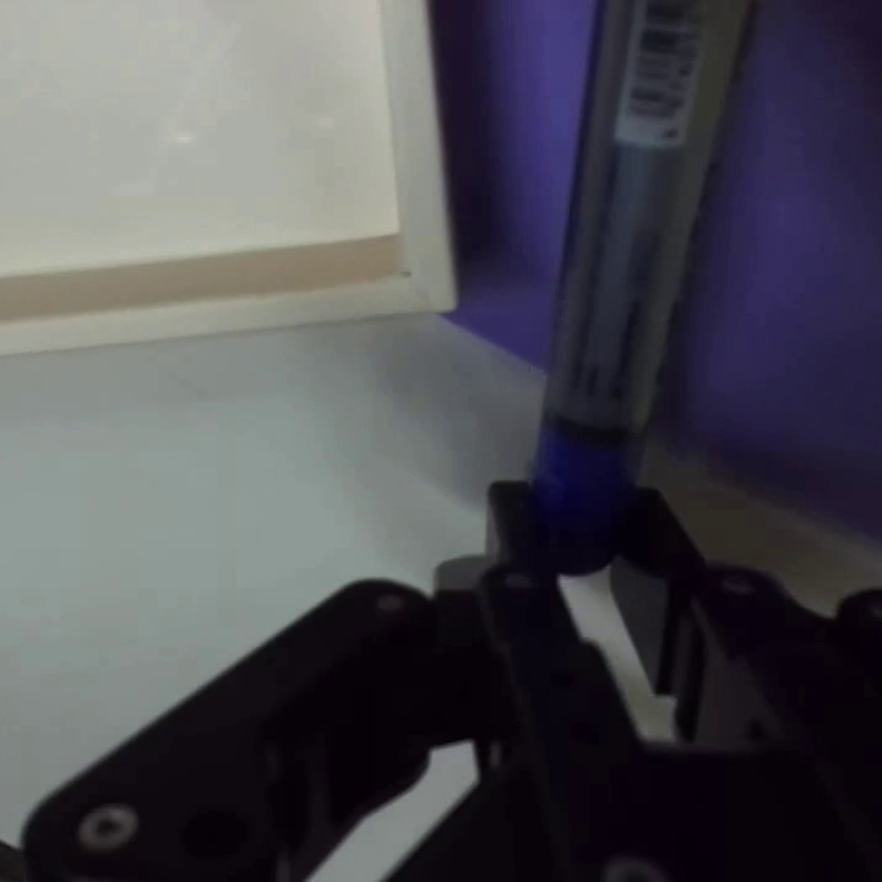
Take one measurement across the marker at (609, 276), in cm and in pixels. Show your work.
True size ≈ 1.7 cm
Opposite edges: (563, 267), (681, 292)
Size in pixels = √((681 − 563)² + (292 − 267)²) = 121 px
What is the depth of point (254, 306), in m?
0.158
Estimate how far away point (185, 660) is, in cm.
21.3
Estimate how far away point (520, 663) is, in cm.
10.0
